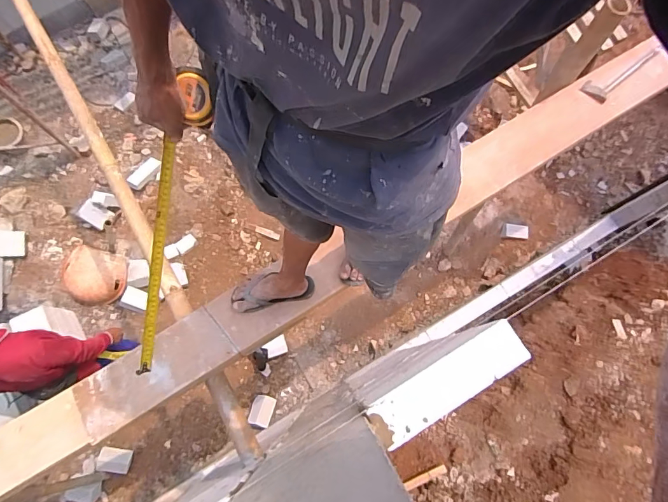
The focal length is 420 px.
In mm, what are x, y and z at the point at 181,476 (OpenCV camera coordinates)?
(-906, 1342, 2509)

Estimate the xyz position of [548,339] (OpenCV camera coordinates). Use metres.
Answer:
(1.267, 0.520, 2.488)

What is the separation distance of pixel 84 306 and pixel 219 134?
2.472 m

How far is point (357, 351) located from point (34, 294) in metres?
1.950

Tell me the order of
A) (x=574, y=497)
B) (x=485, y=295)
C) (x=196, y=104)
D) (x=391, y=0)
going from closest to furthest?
(x=391, y=0) < (x=196, y=104) < (x=574, y=497) < (x=485, y=295)

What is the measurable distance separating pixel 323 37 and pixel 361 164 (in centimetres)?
16.5

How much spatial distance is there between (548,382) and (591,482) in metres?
0.486

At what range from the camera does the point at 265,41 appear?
1.006 ft

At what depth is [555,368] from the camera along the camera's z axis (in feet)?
7.708

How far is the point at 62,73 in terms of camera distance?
60.85 inches

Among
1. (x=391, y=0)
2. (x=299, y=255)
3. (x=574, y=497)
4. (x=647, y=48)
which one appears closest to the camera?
(x=391, y=0)

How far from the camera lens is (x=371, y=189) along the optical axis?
1.407 feet

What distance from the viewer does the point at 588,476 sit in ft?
6.824

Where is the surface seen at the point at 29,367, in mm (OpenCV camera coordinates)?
(-1142, 438, 1582)

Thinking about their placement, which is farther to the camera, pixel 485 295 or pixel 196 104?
pixel 485 295

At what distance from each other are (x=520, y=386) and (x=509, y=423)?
21.7 cm

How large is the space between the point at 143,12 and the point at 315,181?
0.823 feet

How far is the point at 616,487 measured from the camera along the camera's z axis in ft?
6.684

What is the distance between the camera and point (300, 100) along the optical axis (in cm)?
34.5

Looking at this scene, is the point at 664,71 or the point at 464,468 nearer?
the point at 664,71

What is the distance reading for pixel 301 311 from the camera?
1197 mm

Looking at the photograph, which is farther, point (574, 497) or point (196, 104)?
point (574, 497)

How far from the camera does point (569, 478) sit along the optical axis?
2.082m
